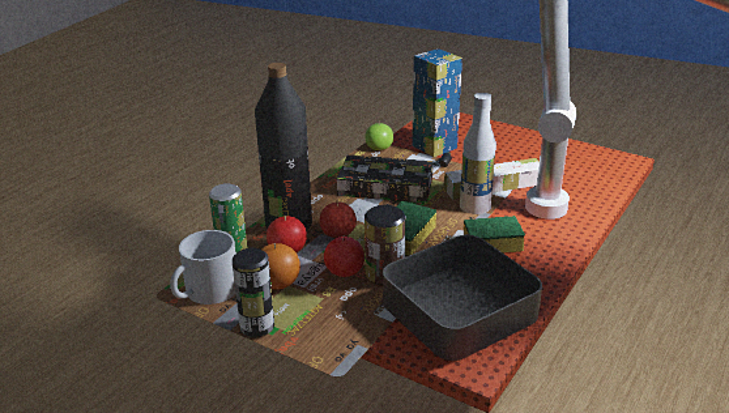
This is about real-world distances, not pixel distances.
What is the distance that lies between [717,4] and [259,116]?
734mm

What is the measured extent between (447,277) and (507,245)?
13.5 centimetres

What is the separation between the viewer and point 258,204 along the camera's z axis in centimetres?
285.3

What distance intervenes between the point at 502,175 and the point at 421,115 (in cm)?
24.3

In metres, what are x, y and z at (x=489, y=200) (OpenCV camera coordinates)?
(0.238, -0.011, 1.460)

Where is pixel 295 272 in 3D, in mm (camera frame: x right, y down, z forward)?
(-111, 107, 1249)

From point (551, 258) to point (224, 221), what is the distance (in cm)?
56.9

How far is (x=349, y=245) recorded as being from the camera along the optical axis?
1269 millimetres

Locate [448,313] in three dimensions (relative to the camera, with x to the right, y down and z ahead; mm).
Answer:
(133, 168, 1207)

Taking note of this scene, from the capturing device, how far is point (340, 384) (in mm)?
2048

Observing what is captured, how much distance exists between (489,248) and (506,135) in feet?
1.811

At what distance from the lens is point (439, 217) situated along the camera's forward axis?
1.455 metres

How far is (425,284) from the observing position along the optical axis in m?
1.272

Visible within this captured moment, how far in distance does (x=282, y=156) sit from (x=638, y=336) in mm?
1352

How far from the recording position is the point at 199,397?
6.615 ft

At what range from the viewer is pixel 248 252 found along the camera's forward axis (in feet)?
3.698

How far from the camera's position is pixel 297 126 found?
130.9 cm

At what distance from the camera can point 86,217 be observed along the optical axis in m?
2.790
